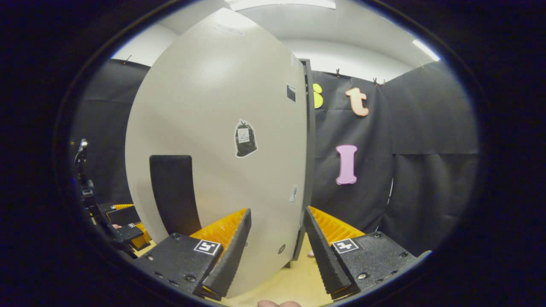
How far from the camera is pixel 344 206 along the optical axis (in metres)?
0.861

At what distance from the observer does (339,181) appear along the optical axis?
2.840ft

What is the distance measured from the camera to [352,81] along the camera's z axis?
88.6 centimetres

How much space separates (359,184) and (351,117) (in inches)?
22.16

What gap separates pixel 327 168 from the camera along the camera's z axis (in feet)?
2.897

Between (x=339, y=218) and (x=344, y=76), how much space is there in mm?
1345

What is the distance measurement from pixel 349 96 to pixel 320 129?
1.417ft

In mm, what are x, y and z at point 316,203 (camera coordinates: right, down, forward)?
(299, 369, 887)

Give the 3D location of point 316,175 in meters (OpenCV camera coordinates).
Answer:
(0.284, 0.141, 0.891)

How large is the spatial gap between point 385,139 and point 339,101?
50.4cm

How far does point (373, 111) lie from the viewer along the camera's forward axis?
841mm

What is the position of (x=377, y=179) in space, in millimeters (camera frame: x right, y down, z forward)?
(787, 197, 827)

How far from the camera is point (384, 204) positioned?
81.5 cm

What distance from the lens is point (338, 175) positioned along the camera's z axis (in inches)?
34.25

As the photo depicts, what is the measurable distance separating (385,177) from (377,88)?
0.877 metres

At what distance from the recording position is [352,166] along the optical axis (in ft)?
2.808

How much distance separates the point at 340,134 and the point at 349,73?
0.743 meters

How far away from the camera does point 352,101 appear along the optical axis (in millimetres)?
877
